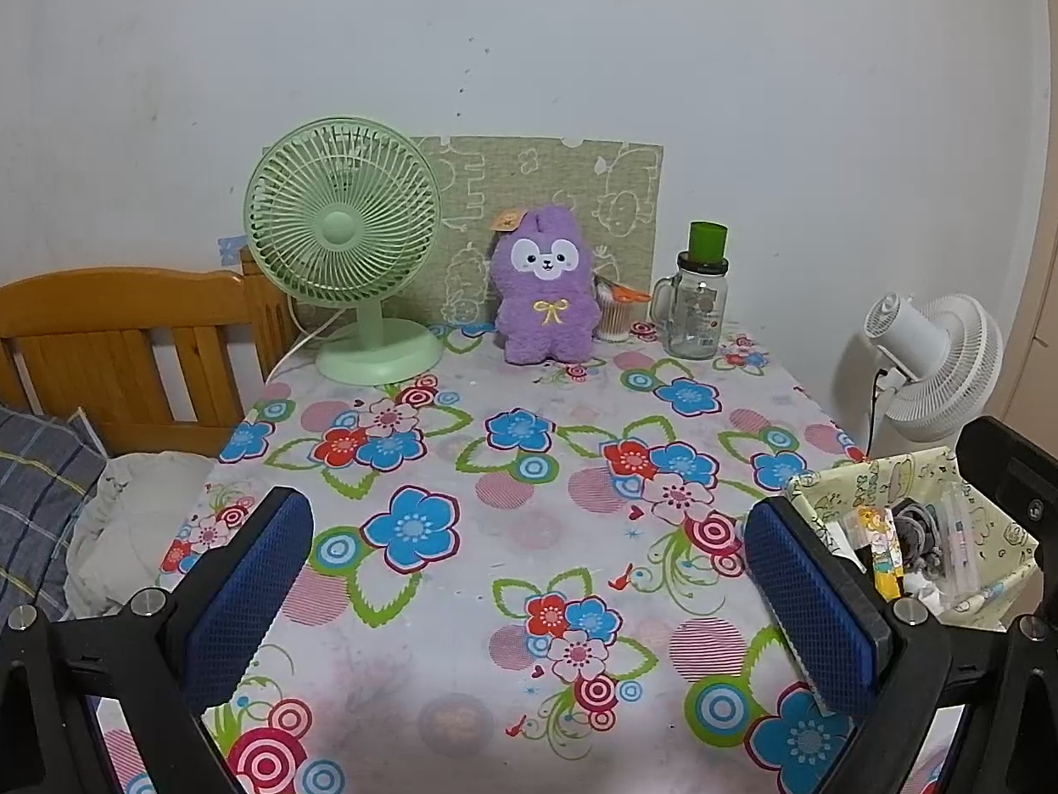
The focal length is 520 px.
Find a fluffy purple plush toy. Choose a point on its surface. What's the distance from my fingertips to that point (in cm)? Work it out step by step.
Where the fingertips would meet: pixel (524, 479), depth ≈ 13.1 cm
Fluffy purple plush toy: pixel (546, 284), depth ≈ 67.6 cm
Ahead = object depth − fingertip depth = 67.6 − 13.1 = 54.5 cm
Right of the fingertips ≈ 2.7 cm
Down from the fingertips ≈ -11.0 cm
Total distance = √(ahead² + right² + down²) = √(54.5² + 2.7² + (-11.0)²) = 55.7 cm
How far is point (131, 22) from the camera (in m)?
0.524
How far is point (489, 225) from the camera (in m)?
0.753
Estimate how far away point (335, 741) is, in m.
0.234
